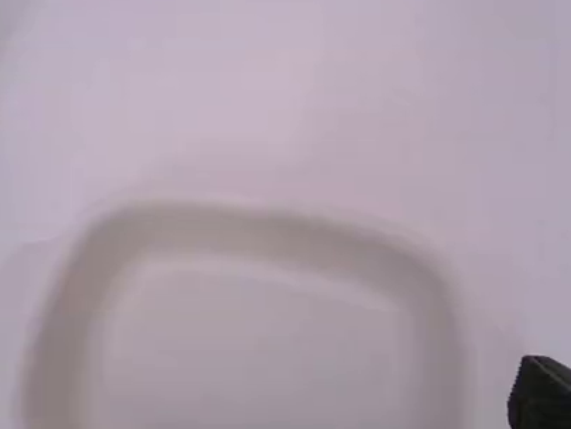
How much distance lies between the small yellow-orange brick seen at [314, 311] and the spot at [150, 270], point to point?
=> small yellow-orange brick not visible
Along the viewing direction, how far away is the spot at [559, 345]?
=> approx. 27.6cm
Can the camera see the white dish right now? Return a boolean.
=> true
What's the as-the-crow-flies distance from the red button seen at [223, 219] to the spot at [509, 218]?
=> not in view
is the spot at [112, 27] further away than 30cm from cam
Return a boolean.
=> true
